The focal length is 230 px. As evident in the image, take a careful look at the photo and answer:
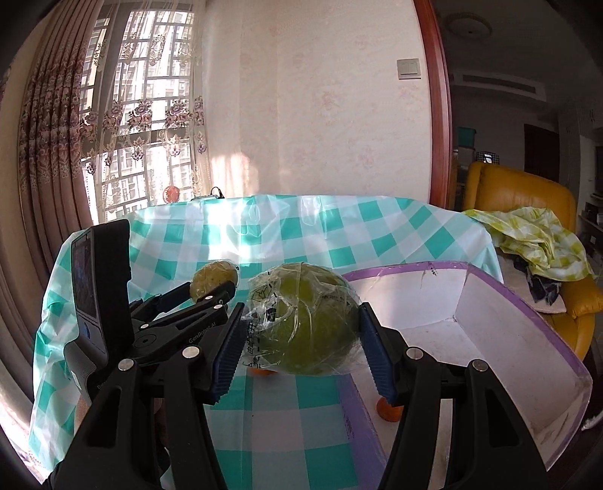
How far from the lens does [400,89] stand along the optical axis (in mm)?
639

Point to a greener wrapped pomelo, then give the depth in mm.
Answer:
(305,320), 92 mm

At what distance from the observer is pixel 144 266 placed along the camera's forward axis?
1.566 ft

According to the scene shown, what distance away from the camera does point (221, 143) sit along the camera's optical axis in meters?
1.081

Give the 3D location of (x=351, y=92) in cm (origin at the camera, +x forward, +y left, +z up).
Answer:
(77.4, -19.8, 64.1)

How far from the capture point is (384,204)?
2.014 ft

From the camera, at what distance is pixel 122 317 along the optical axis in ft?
0.345

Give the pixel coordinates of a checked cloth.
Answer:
(528,234)

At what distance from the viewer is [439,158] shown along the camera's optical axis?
2.086 ft

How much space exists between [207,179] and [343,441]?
1401 mm

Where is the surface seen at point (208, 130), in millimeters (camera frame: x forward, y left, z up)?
(1134, 547, 692)

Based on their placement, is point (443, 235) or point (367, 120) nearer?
point (443, 235)

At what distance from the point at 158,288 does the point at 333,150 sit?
84.6cm

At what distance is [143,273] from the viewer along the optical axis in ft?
1.510

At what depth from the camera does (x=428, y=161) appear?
2.228 ft

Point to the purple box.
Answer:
(528, 339)

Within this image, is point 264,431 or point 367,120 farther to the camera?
point 367,120

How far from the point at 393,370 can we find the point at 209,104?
56.38 inches

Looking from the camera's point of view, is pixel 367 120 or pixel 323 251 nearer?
pixel 323 251

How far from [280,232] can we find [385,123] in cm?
57.8

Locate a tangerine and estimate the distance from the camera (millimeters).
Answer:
(388,412), 195 millimeters
